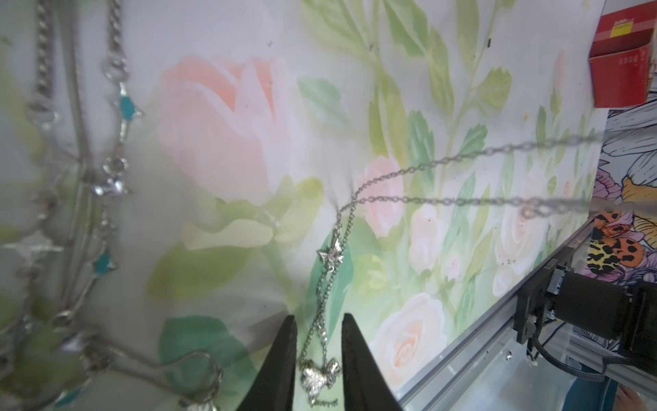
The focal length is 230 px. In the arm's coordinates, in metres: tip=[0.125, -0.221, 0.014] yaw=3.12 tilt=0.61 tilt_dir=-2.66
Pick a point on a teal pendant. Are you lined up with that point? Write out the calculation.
Teal pendant: pixel (128, 110)
Where the gripper would land if lowered vertically: (310, 315)
Error right in the image ≈ -0.054 m
Error up in the image ≈ 0.078 m
Image right, in the arm's axes = (cos(yaw), sin(yaw)) = (cos(3.12), sin(3.12)) = (-1.000, 0.022)
Image up, in the arm's axes = (-sin(yaw), cos(yaw)) = (-0.022, -1.000)
Move = error right × image right + error up × image up = -0.054 × (-1.000, 0.022) + 0.078 × (-0.022, -1.000) = (0.052, -0.079) m
Goal = tip + move = (0.125, -0.221) + (0.052, -0.079) = (0.177, -0.300) m
Length of the move = √(0.052² + (-0.079)²) = 0.095 m
Lined up (within 0.02 m)? 0.095 ≥ 0.02, so no
